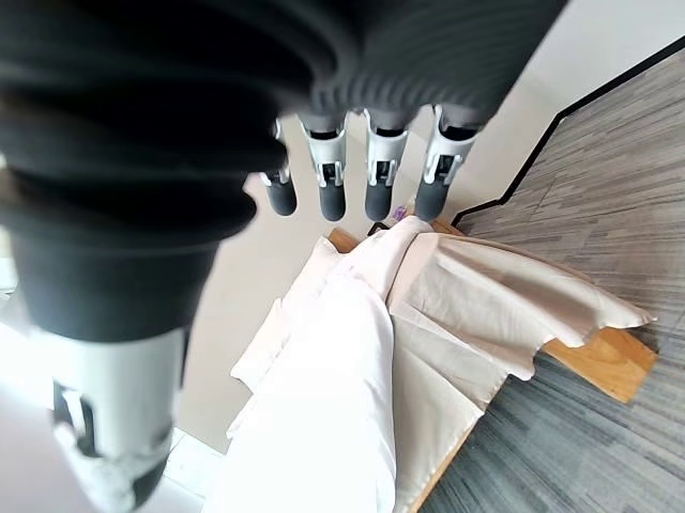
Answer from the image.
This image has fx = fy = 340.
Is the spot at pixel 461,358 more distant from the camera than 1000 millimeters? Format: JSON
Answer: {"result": false}
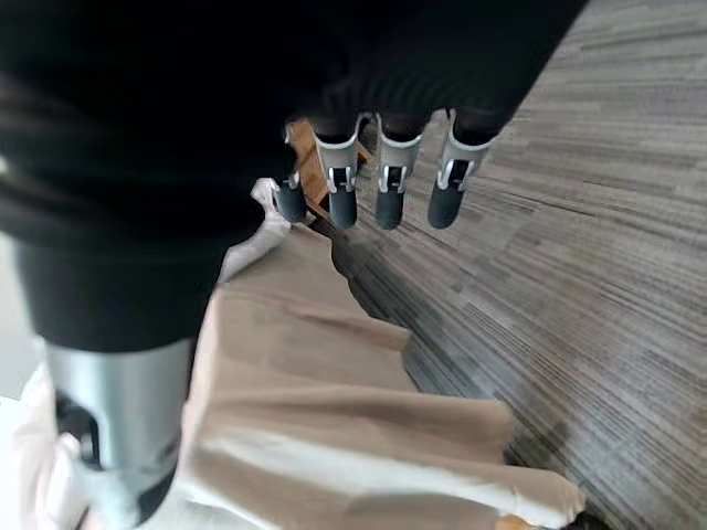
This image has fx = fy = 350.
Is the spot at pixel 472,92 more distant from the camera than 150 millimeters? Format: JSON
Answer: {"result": false}
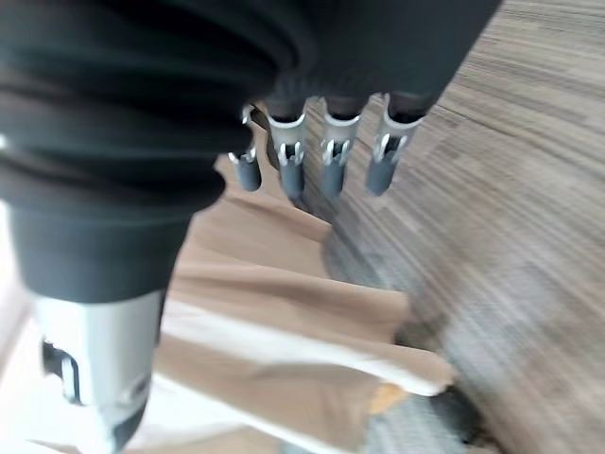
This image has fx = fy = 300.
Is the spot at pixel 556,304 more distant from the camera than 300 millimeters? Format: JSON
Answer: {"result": true}
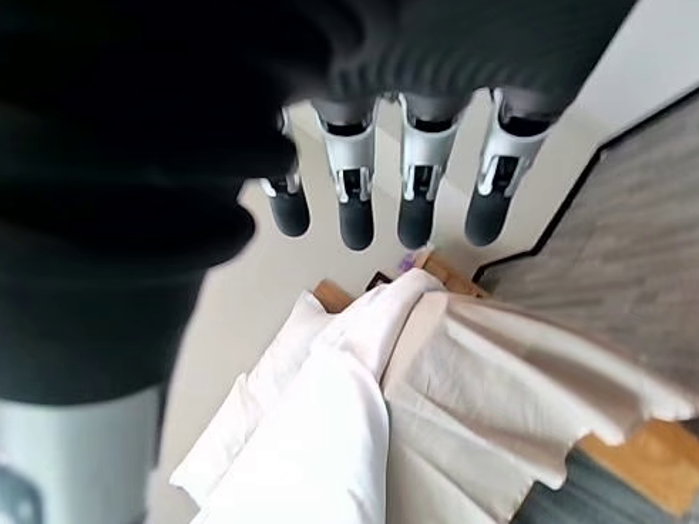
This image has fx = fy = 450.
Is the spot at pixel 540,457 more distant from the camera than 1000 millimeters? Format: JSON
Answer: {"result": false}
